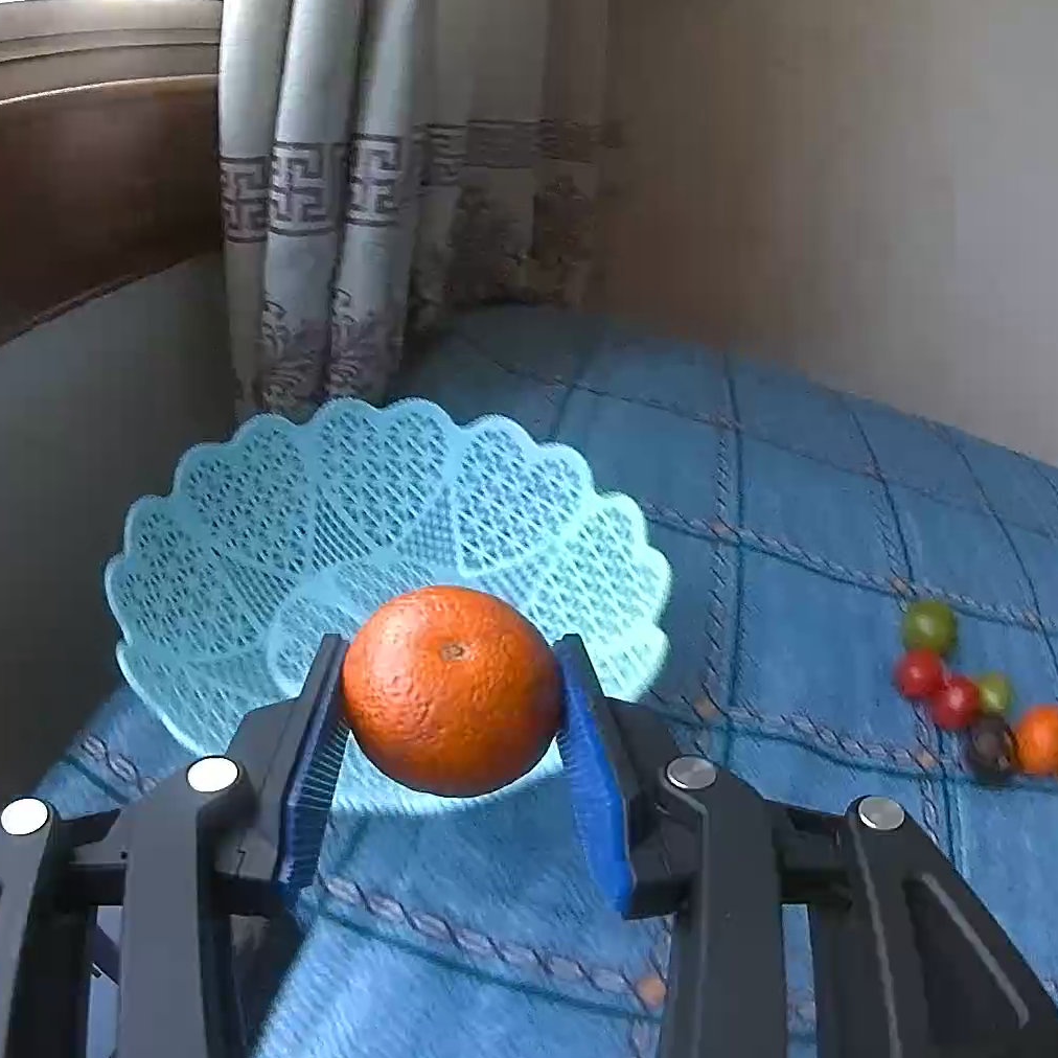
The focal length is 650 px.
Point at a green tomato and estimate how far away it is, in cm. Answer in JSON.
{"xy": [926, 626], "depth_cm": 26.9}
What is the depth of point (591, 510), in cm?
28.7
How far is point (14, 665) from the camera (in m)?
0.282
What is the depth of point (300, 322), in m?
0.329
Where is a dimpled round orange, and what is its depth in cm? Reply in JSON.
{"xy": [451, 683], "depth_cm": 9.8}
